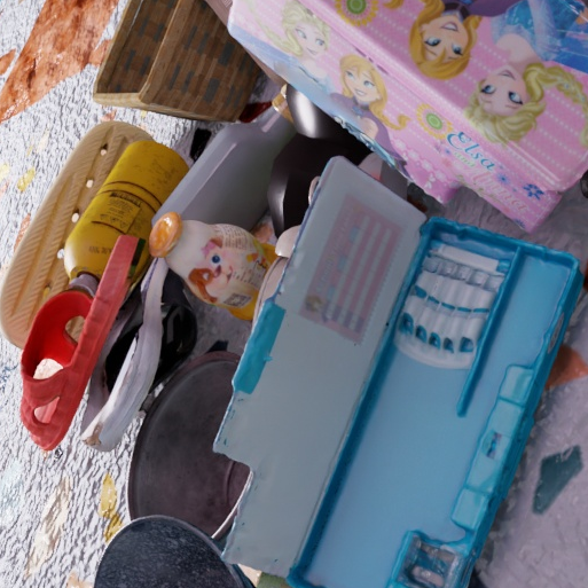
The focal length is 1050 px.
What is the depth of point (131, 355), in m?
0.810
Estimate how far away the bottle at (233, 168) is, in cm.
84.7
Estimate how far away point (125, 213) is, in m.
0.885
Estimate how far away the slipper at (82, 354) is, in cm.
83.2
